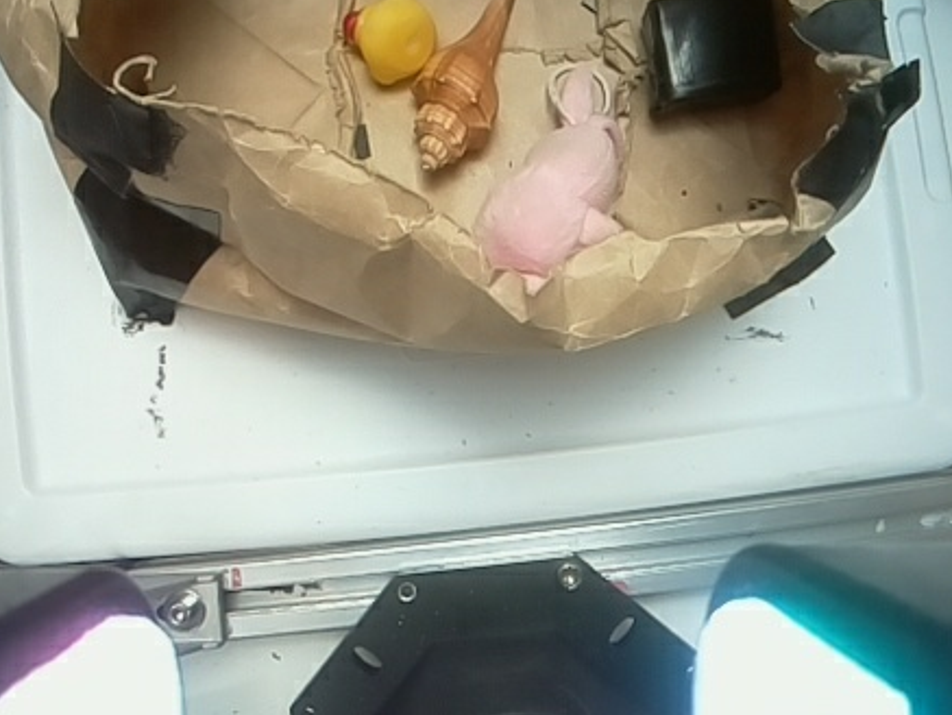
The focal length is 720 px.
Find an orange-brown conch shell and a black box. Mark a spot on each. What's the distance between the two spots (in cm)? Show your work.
Orange-brown conch shell: pixel (465, 83), depth ≈ 27.5 cm
Black box: pixel (715, 44), depth ≈ 26.5 cm
Gap across the image ≈ 9.5 cm
Depth gap = 27.5 - 26.5 = 1.0 cm
Straight-line distance = sqrt(gap across the image^2 + depth gap^2) = sqrt(9.5^2 + 1.0^2) = 9.6 cm
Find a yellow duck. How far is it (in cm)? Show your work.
Position in the image: (395, 35)
Edge pixels: (361, 59), (432, 16)
Size in the image = sqrt((432 - 361)^2 + (59 - 16)^2) = 83 px
Actual size ≈ 3.3 cm
Depth = focal length * actual size / size in the image = 720 * 3.3 / 83 = 28.6 cm
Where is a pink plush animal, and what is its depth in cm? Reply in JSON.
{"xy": [552, 197], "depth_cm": 25.5}
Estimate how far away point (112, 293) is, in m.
0.300
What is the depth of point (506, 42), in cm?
29.7
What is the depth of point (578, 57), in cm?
29.3
